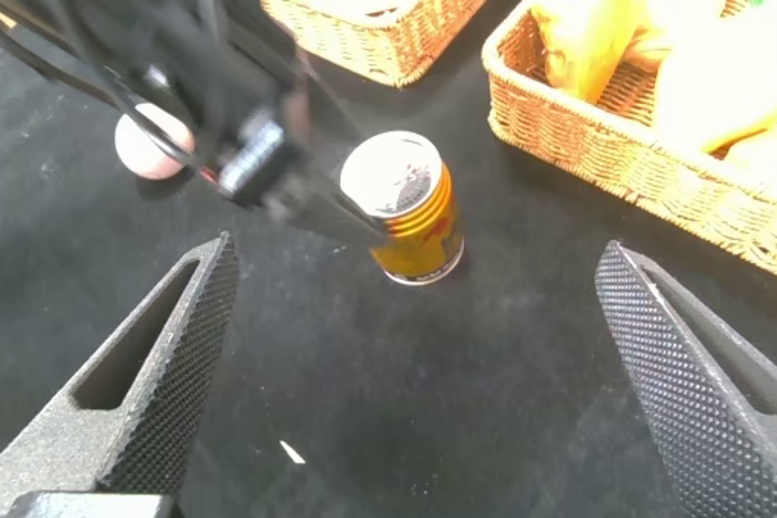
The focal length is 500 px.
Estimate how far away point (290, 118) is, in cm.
22.6
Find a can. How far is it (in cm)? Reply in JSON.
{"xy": [399, 185], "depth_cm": 28.3}
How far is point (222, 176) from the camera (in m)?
0.236
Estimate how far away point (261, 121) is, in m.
0.226
